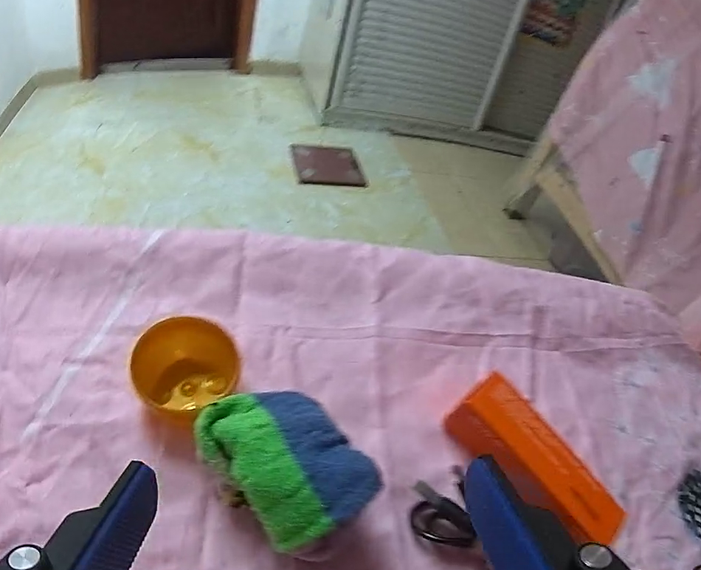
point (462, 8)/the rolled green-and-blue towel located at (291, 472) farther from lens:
Point (462, 8)
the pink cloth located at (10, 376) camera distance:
0.15 m
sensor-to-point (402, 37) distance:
1.68 m
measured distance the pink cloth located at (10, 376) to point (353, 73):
1.89 m
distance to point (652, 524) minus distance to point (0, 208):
-1.03 m
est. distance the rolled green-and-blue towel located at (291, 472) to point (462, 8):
1.99 m
